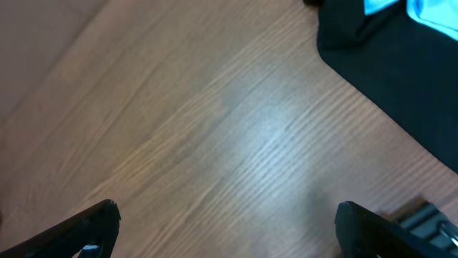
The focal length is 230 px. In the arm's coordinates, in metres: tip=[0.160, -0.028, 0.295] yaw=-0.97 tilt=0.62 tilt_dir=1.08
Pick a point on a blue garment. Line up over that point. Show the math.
Blue garment: pixel (433, 13)
Where the gripper would land: (286, 169)
Offset right in the picture ≈ 0.207 m
Offset up in the picture ≈ 0.224 m
Picture right, in the arm's axes = (cos(yaw), sin(yaw)) = (cos(-0.97), sin(-0.97)) = (0.565, -0.825)
Picture up, in the arm's axes = (-sin(yaw), cos(yaw)) = (0.825, 0.565)
Move = offset right × picture right + offset up × picture up = 0.207 × (0.565, -0.825) + 0.224 × (0.825, 0.565) = (0.302, -0.044) m
New position = tip + move = (0.160, -0.028) + (0.302, -0.044) = (0.462, -0.072) m
Length of the move = √(0.302² + (-0.044)²) = 0.305 m
Lined up already (within 0.02 m)? 0.305 ≥ 0.02, so no
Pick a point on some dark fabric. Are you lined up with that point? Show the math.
Dark fabric: pixel (393, 56)
Where the gripper would land: (286, 169)
Offset right in the picture ≈ 0.161 m
Offset up in the picture ≈ 0.171 m
Picture right, in the arm's axes = (cos(yaw), sin(yaw)) = (cos(-0.97), sin(-0.97)) = (0.565, -0.825)
Picture up, in the arm's axes = (-sin(yaw), cos(yaw)) = (0.825, 0.565)
Move = offset right × picture right + offset up × picture up = 0.161 × (0.565, -0.825) + 0.171 × (0.825, 0.565) = (0.232, -0.036) m
New position = tip + move = (0.160, -0.028) + (0.232, -0.036) = (0.392, -0.064) m
Length of the move = √(0.232² + (-0.036)²) = 0.235 m
Lined up (within 0.02 m)? 0.235 ≥ 0.02, so no
